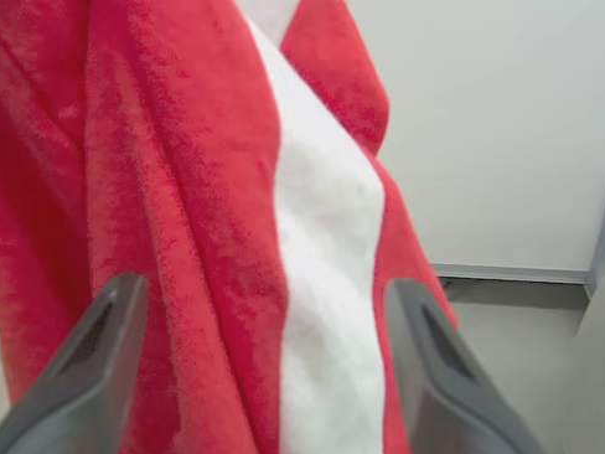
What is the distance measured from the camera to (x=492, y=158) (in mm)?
724

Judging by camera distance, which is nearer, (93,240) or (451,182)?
(93,240)

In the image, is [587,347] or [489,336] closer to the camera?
[587,347]

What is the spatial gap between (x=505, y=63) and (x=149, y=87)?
62.7 cm

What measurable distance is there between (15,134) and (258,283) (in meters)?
0.055

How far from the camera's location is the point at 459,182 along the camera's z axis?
0.748 m

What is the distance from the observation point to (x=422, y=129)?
2.359 ft

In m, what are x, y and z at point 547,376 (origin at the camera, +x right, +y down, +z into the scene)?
(0.298, 0.183, 0.745)

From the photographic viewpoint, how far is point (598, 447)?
41.9 centimetres

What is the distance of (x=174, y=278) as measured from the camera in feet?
0.349

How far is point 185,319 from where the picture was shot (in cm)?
10.6

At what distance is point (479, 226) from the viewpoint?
0.775 metres

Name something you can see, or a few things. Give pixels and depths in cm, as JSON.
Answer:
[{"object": "hanging garment", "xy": [127, 71], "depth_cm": 10.7}]

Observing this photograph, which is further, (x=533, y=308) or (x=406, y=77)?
(x=533, y=308)

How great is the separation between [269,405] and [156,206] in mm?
43

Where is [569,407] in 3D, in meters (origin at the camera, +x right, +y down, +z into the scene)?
(0.223, 0.151, 0.508)

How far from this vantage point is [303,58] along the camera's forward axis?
0.138 meters
